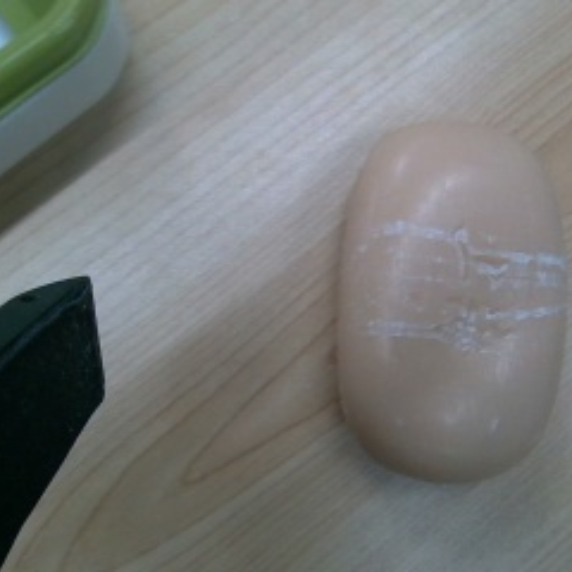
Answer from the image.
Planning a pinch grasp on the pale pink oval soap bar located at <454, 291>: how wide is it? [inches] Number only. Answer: 2.2
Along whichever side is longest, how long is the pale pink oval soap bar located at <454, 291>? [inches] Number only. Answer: 3.6
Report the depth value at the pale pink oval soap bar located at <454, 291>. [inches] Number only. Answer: 4.8
